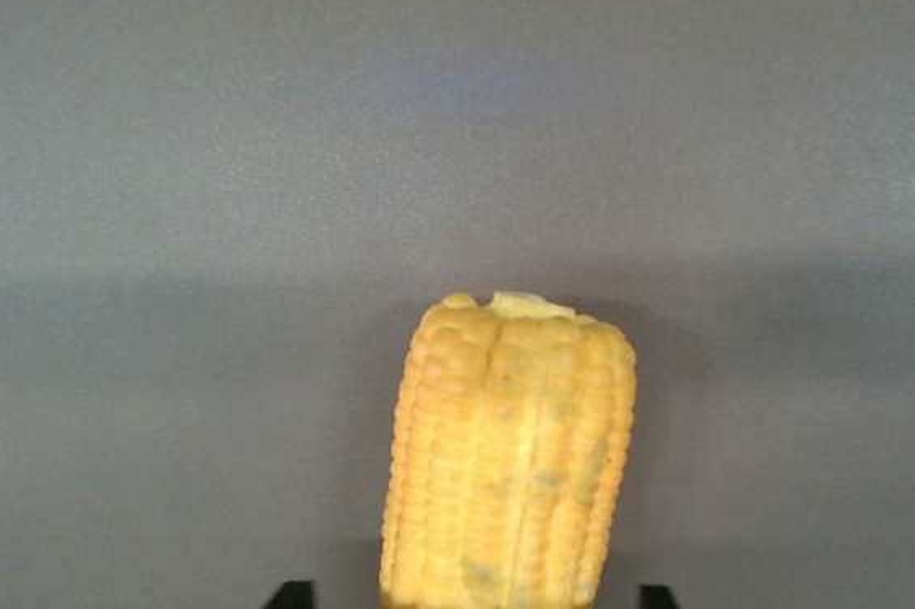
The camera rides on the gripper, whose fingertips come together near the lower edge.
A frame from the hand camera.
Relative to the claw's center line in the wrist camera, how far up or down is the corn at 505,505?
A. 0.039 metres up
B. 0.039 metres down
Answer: A.
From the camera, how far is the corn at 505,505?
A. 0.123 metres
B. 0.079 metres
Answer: A.
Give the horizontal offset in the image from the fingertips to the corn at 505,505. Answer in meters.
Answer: 0.007 metres to the right
